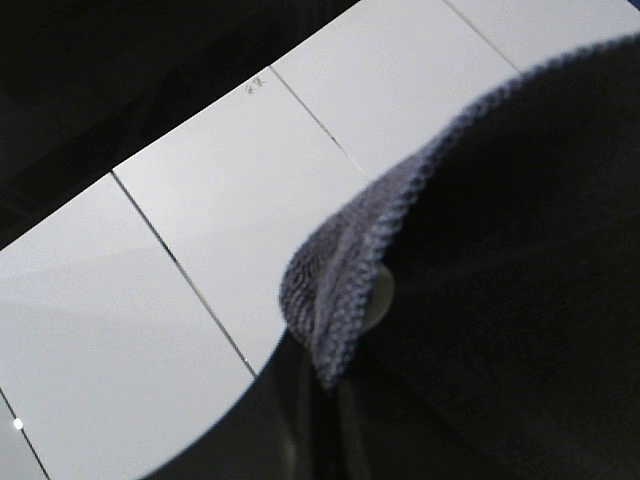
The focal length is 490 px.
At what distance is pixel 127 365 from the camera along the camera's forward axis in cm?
88.2

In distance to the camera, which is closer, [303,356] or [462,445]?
[462,445]

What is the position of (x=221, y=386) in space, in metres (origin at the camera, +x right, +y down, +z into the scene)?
(-0.168, 0.292, 0.861)

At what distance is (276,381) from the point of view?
8.5 cm

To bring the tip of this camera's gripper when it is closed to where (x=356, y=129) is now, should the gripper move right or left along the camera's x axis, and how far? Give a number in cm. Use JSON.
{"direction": "right", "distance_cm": 7.8}

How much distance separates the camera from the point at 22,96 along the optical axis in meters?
2.36

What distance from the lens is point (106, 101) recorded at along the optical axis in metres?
2.63

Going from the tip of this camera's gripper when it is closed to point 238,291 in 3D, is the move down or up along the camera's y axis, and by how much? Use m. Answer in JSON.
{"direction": "down", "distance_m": 0.104}

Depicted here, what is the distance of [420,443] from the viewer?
0.07 metres

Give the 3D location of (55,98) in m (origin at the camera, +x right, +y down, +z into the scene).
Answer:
(-1.295, -0.591, 2.458)

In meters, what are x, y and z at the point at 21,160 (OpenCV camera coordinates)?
(-1.513, -0.294, 2.542)

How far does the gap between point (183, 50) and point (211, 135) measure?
1944mm

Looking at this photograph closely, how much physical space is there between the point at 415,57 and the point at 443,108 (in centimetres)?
13.3

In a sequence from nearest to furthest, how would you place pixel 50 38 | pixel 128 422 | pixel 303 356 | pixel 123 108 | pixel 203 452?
pixel 203 452
pixel 303 356
pixel 128 422
pixel 50 38
pixel 123 108

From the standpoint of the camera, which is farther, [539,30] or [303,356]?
[539,30]

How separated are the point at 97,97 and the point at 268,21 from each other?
1.05 metres

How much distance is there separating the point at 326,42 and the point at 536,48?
445mm

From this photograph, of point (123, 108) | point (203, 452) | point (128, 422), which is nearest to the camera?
point (203, 452)

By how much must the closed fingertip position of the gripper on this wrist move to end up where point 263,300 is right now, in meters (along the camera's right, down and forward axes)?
(-0.100, 0.119, 0.784)

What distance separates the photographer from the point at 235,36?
2.86m

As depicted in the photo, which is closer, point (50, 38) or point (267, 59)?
point (50, 38)

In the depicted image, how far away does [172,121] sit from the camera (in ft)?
9.09

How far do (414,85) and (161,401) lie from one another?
2.555ft

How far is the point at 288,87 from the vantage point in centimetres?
104.2

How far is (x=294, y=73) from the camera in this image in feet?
3.46

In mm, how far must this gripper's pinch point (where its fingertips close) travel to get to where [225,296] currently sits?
816

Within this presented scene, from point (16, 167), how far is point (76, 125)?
1.189 feet
